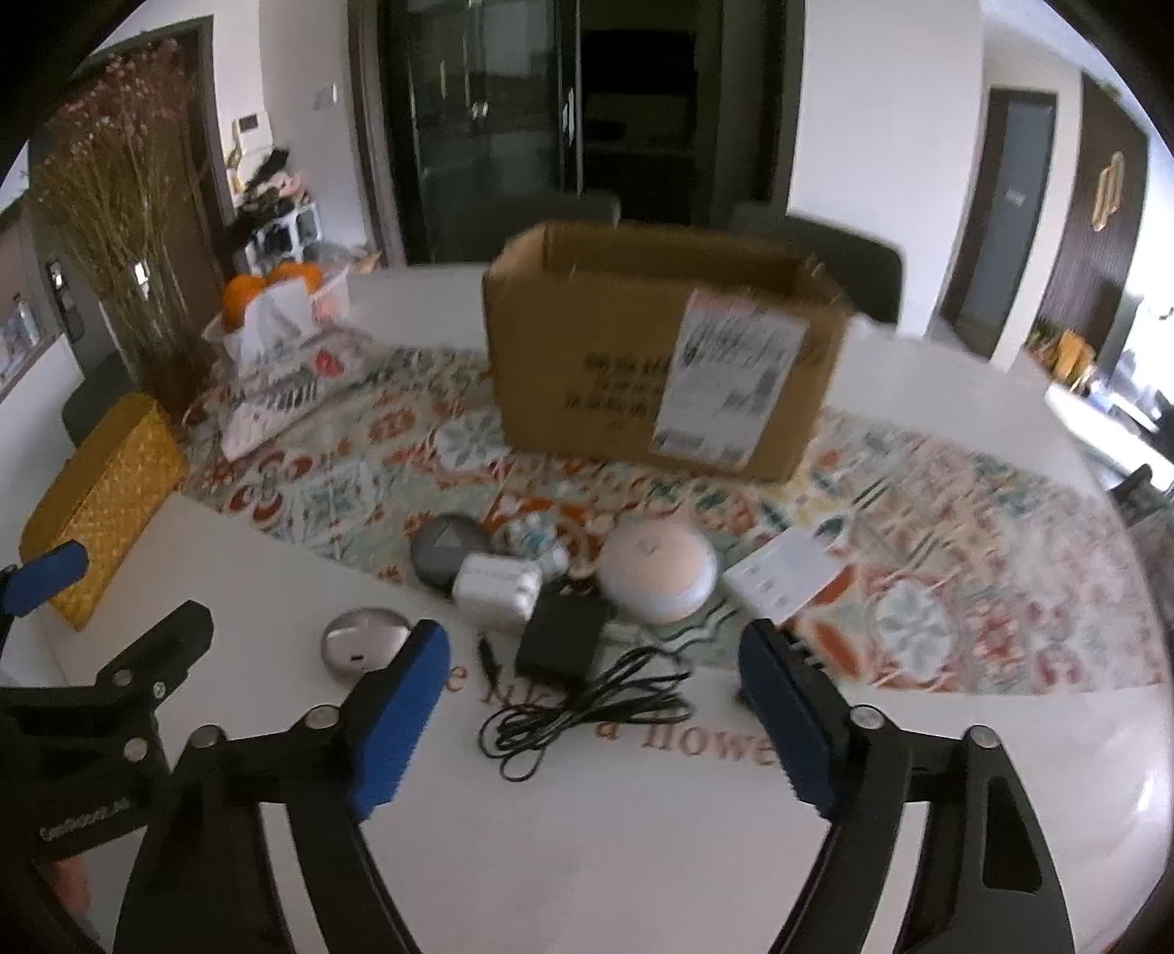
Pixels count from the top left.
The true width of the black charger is 1.6 inches.
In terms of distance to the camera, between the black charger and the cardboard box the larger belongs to the cardboard box.
